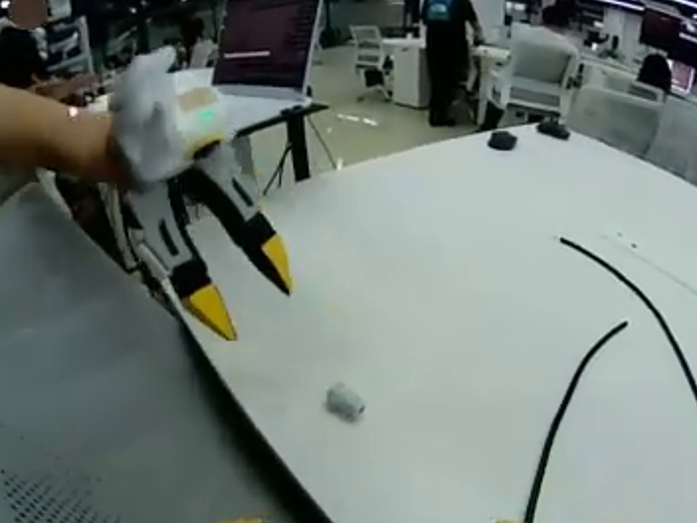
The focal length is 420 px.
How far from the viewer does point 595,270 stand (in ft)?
1.617

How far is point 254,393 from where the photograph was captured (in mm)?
355

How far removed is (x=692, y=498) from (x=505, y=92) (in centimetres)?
296.5

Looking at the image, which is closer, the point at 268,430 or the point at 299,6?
the point at 268,430

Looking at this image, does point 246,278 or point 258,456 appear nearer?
point 258,456

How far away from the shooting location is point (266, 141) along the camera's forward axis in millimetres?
2281

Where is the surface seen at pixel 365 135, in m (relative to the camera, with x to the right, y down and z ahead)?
(0.128, -1.100, 3.530)

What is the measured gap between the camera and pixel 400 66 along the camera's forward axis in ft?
13.711

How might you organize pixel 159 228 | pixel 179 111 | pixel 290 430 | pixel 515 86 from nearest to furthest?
pixel 179 111
pixel 159 228
pixel 290 430
pixel 515 86

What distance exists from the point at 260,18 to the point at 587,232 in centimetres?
71.1

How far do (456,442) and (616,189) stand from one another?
712 millimetres

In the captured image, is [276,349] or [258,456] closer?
[258,456]

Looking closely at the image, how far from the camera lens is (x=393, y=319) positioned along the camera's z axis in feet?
1.400

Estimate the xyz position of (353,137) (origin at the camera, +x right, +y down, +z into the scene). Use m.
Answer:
(0.027, -1.071, 3.499)

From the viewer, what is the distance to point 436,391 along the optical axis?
0.345m

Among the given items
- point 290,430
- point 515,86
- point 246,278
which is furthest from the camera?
point 515,86

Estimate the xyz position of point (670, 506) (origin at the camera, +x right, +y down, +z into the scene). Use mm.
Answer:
(259, 183, 217)

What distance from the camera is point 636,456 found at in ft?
0.863

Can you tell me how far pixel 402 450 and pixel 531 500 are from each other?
10.8 cm

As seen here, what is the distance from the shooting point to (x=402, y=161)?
822 mm

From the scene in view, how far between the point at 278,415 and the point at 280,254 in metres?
0.135

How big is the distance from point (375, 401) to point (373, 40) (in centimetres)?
483.6

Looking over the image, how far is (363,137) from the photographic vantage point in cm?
349.5
